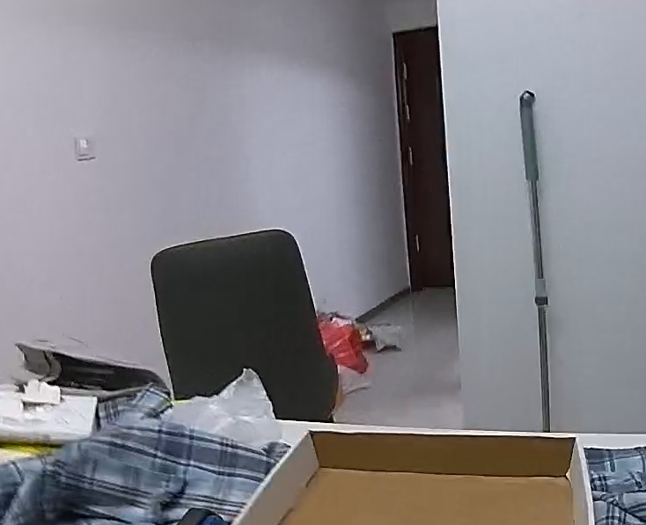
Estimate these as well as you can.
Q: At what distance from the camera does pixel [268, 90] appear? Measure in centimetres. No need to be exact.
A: 287 centimetres
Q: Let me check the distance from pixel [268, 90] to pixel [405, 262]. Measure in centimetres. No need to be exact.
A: 203 centimetres
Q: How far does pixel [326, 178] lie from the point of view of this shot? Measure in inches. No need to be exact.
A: 133 inches
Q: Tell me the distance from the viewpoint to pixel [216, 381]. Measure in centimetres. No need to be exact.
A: 124 centimetres
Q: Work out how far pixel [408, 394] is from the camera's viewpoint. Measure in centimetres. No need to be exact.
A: 250 centimetres
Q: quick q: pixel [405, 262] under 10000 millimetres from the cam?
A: yes
